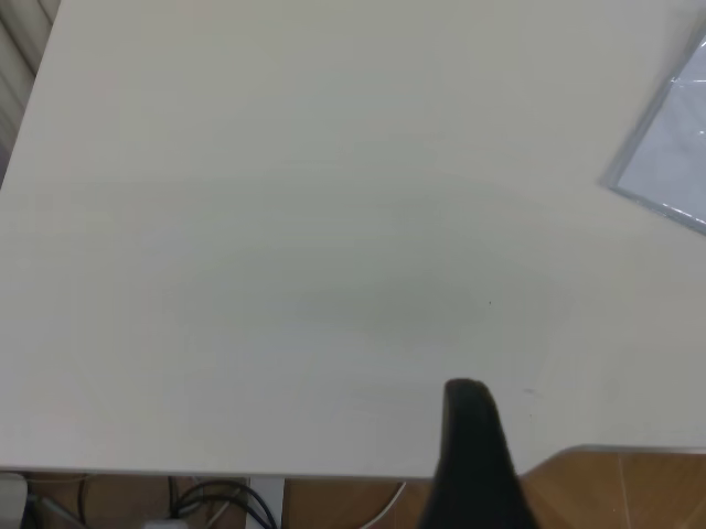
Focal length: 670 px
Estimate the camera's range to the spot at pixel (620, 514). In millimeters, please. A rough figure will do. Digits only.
1099
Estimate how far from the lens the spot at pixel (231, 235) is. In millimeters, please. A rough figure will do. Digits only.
500
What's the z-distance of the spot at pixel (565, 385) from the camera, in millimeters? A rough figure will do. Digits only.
446
